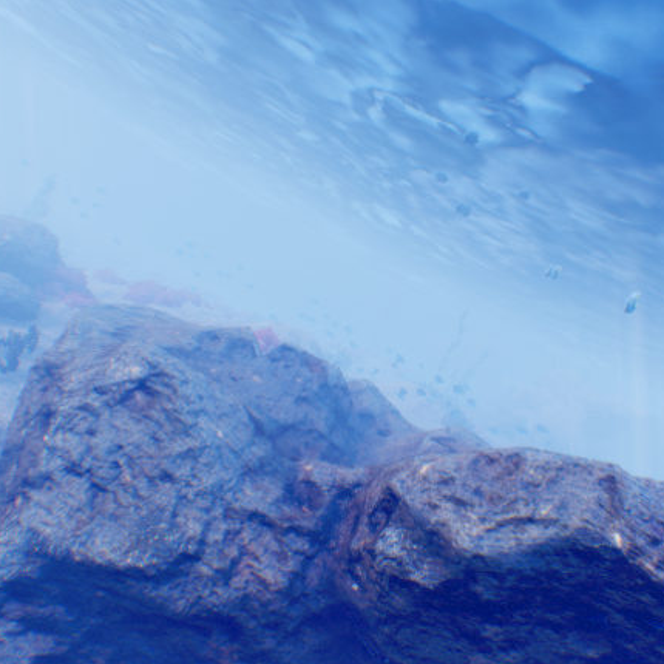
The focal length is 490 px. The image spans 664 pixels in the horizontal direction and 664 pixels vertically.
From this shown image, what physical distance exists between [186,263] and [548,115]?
225 ft

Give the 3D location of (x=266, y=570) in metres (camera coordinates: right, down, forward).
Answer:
(-0.76, 2.94, 6.42)

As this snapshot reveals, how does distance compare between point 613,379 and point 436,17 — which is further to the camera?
point 613,379

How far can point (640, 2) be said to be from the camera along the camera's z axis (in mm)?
7844

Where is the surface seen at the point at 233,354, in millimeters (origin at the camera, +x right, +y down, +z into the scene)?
(-2086, 465, 11311)

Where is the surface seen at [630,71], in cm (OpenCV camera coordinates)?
(632, -550, 948)

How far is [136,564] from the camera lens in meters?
6.58

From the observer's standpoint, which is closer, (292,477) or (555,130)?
(292,477)

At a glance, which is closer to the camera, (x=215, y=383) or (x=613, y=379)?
(x=215, y=383)

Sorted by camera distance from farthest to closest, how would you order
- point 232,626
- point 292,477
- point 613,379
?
point 613,379 > point 292,477 > point 232,626

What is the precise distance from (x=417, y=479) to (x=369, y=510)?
0.76 m

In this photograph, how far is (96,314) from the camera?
38.5ft

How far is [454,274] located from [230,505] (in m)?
41.2

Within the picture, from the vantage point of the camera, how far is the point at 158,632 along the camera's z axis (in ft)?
22.0

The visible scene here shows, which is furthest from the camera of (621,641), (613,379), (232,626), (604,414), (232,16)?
(613,379)

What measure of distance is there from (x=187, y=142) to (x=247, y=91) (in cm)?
2962

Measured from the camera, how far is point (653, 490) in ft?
22.4

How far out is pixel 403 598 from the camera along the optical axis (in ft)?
18.2

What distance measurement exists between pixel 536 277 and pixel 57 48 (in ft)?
128

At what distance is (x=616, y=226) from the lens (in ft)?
55.6

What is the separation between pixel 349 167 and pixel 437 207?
573 cm

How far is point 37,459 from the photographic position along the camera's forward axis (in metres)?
7.70

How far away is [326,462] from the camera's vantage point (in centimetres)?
908
